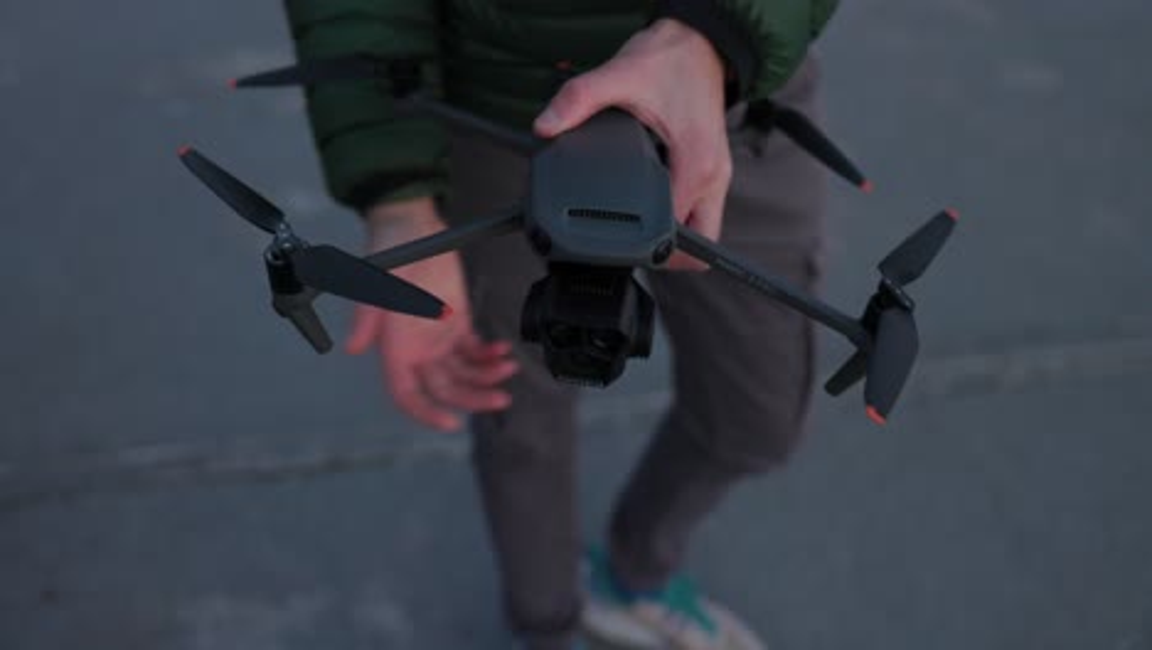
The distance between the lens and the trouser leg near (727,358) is 128.1 centimeters.
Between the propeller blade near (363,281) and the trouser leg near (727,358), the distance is 51.5 centimeters.
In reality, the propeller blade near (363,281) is 2.4 centimeters wide.
